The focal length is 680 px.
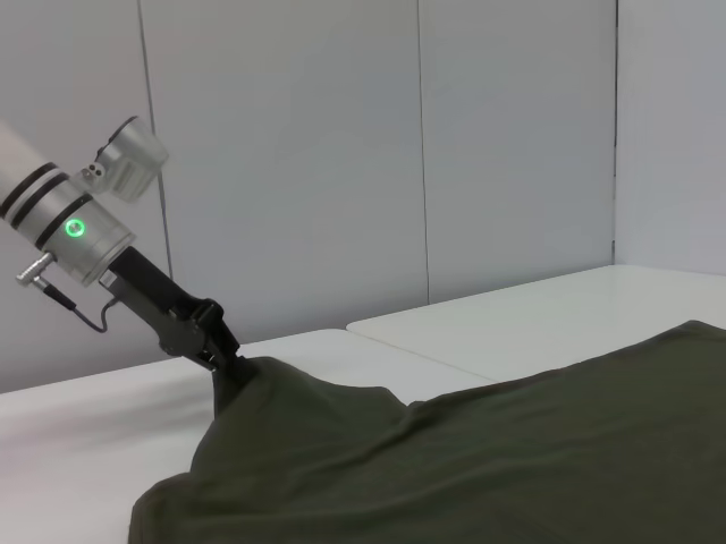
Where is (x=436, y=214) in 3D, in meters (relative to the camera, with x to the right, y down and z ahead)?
(0.105, -0.094, 1.082)

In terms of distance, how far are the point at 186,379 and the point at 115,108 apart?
0.340 metres

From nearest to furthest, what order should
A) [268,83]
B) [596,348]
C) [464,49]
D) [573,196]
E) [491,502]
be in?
[491,502] → [596,348] → [268,83] → [464,49] → [573,196]

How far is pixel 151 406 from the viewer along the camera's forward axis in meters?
0.685

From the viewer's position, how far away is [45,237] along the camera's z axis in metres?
0.578

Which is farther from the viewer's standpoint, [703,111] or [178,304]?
[703,111]

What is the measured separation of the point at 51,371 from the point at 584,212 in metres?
0.892

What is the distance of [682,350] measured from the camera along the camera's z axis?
0.737m

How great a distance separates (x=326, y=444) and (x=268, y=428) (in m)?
0.074

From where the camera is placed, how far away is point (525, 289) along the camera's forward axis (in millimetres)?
1125

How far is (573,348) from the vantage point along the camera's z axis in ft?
2.570

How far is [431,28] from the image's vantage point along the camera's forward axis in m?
1.031

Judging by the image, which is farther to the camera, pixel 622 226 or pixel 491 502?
pixel 622 226

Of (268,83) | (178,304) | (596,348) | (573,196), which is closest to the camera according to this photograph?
(178,304)

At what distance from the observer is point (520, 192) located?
115.7 centimetres

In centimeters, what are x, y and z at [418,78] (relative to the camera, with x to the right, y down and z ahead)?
(7.2, -29.3, 103.2)

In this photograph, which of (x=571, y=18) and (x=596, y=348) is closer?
(x=596, y=348)

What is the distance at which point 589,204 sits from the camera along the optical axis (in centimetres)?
123.4

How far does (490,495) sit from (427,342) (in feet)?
1.313

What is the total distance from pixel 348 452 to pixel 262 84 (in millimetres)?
568

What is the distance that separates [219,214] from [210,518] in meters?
0.532

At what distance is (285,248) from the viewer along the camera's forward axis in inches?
38.00

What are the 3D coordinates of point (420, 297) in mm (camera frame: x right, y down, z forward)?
(80, 38, 1090)
